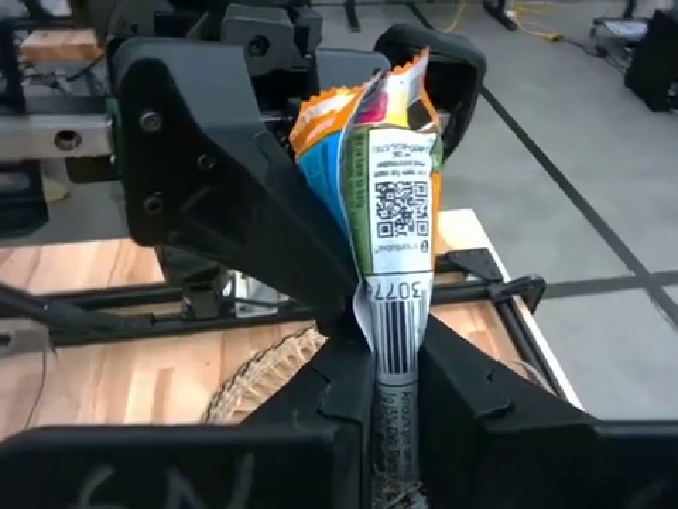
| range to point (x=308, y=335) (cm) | 56 |
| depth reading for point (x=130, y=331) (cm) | 55 |
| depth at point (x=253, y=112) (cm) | 12 |
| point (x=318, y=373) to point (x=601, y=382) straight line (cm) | 170 |
